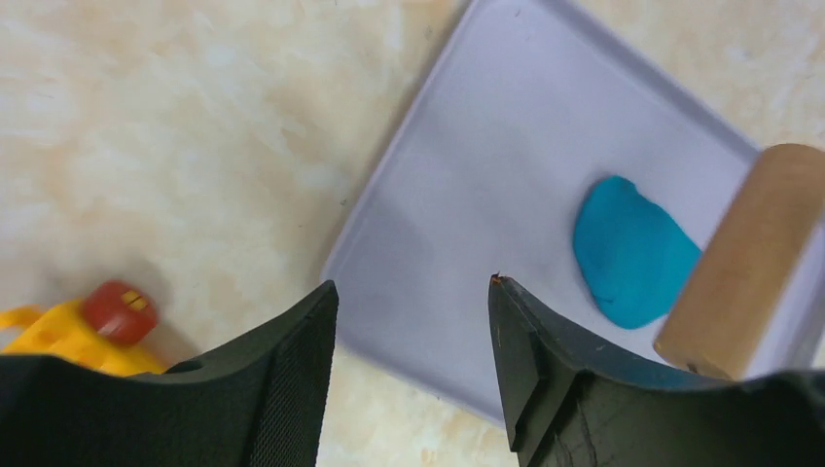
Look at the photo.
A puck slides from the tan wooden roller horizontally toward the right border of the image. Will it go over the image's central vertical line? no
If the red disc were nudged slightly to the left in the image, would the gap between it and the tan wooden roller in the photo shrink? no
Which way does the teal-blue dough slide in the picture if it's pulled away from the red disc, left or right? right
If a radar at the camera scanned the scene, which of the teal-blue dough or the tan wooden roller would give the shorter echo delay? the tan wooden roller
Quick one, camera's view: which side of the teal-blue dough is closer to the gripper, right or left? left
